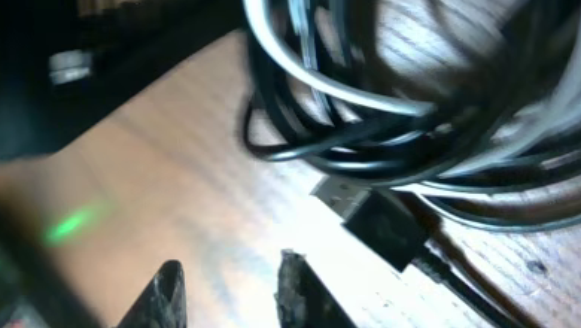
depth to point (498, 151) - 0.122 m
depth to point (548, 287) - 0.133 m
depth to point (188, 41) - 0.116 m
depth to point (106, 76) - 0.102 m
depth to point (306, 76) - 0.131 m
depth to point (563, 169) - 0.119 m
